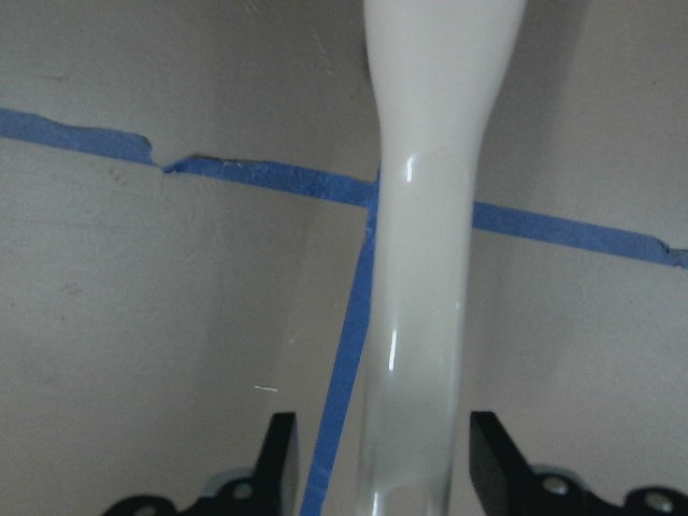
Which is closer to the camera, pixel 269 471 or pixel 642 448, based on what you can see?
pixel 269 471

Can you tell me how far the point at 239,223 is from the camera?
182mm

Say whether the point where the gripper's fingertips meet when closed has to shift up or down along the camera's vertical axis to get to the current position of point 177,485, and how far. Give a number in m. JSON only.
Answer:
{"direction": "down", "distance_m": 0.046}

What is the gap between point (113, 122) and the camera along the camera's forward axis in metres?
0.170

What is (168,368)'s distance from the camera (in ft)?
0.672

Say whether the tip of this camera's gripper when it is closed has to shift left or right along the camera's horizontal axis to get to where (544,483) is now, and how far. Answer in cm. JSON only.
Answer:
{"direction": "right", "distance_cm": 3.3}

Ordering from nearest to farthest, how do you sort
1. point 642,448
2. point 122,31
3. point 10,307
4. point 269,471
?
point 269,471
point 122,31
point 10,307
point 642,448

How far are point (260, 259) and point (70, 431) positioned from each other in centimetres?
12.0

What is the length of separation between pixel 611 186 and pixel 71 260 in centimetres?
20.1

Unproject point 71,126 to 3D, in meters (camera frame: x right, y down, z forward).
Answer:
(-0.096, -0.044, 0.170)

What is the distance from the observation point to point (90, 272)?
0.622ft

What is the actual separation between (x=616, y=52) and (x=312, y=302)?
136 millimetres

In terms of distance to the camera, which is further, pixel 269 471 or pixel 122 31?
pixel 122 31

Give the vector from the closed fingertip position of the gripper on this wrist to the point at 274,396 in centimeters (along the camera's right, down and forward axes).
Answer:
(-4.3, 0.0, 5.0)

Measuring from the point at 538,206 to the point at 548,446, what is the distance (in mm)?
111

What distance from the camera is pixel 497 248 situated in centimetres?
18.6

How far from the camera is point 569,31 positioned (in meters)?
0.159

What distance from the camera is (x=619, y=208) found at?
180 millimetres

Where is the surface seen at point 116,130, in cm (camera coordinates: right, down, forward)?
(-8.0, -4.3, 17.1)

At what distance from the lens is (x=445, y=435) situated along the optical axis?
126 millimetres

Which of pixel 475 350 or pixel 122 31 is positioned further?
pixel 475 350

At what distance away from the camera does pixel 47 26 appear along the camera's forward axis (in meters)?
0.159

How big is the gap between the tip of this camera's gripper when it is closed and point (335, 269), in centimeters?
6.4

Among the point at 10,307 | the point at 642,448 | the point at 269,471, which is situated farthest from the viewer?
the point at 642,448

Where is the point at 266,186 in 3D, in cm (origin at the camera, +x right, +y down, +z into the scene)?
(-3.0, -2.4, 17.8)

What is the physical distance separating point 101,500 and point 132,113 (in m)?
0.179

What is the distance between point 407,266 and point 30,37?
145 mm
